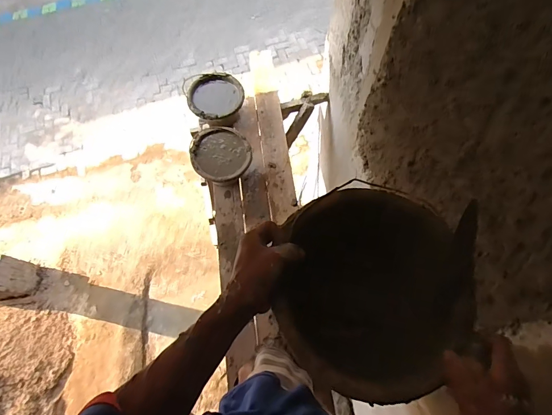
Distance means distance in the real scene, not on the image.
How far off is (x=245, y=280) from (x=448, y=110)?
24.84 inches

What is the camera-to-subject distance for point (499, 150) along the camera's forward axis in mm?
655

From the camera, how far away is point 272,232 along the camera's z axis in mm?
452

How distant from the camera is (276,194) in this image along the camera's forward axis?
1.525 meters

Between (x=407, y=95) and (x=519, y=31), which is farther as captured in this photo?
(x=407, y=95)

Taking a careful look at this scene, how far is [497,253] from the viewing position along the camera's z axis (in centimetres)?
70.1

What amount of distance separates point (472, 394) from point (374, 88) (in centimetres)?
99.6

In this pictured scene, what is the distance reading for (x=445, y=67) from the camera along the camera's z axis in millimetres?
749

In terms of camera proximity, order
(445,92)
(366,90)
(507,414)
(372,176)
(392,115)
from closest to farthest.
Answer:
(507,414) < (445,92) < (392,115) < (366,90) < (372,176)

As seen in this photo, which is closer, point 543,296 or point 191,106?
point 543,296

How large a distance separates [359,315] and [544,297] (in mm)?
326

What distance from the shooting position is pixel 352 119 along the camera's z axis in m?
1.463

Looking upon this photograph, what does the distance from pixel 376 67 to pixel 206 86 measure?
0.757 metres

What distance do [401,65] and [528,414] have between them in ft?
2.742

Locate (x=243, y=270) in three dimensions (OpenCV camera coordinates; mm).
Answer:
(-37, 72, 399)

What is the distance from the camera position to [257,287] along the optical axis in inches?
15.76

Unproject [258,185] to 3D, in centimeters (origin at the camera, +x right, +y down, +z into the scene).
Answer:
(-7.9, -9.9, 153.9)

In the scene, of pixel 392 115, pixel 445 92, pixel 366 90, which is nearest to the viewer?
pixel 445 92

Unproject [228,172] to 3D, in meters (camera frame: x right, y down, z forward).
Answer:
(-0.198, -0.148, 1.426)

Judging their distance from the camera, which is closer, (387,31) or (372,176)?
(387,31)

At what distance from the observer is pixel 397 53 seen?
94.0cm

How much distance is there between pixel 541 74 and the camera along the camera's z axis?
0.520 meters

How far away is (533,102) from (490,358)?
413 millimetres
